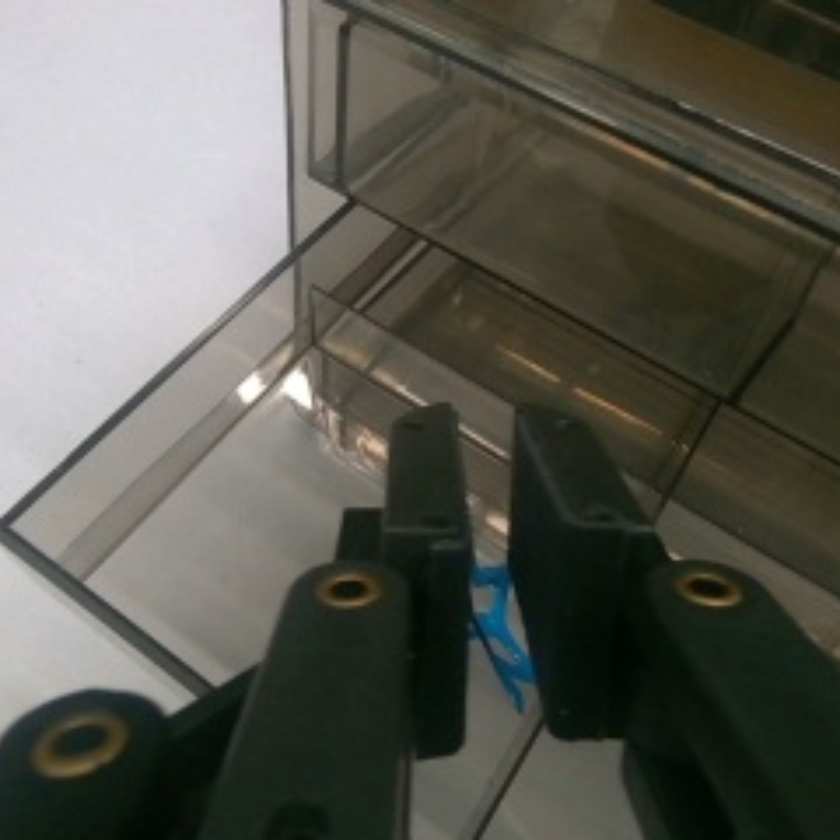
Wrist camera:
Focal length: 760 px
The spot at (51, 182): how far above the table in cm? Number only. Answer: 0.0
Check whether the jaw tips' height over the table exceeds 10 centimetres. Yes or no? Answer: No.
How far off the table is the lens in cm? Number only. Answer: 15.4
